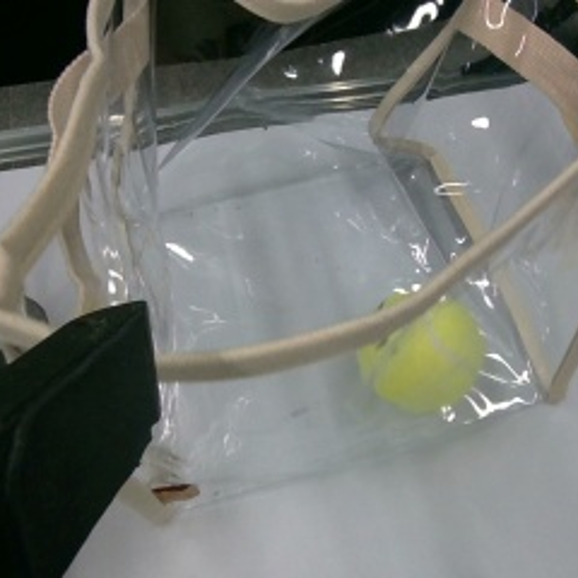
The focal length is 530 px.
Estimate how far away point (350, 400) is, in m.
0.321
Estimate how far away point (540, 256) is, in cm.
30.3
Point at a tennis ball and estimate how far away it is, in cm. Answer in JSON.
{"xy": [420, 367], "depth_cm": 27.6}
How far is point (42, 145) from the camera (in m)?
1.218
